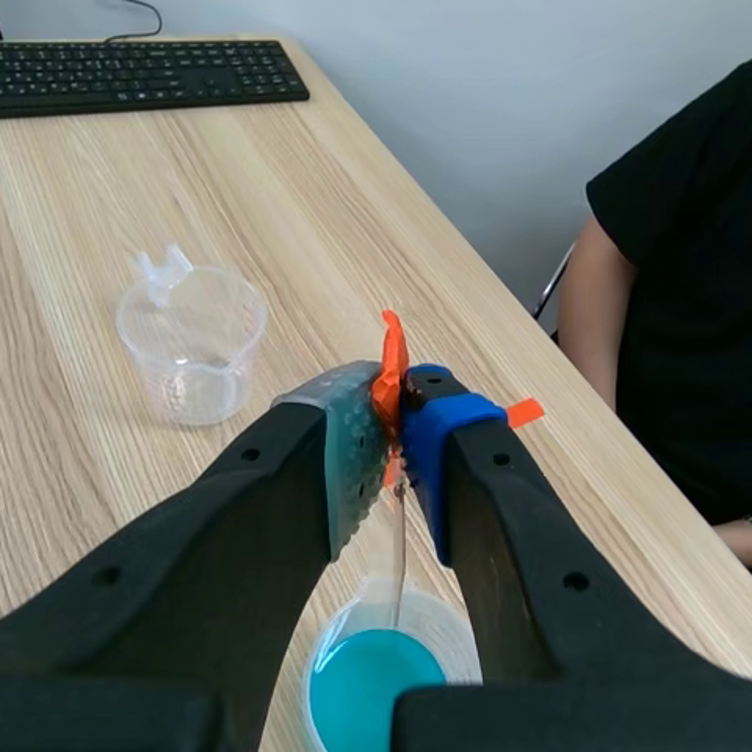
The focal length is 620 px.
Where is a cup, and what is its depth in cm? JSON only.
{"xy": [190, 321], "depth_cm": 46.5}
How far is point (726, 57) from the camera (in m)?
0.764
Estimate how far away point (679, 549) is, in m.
0.487
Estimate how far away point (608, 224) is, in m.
0.714
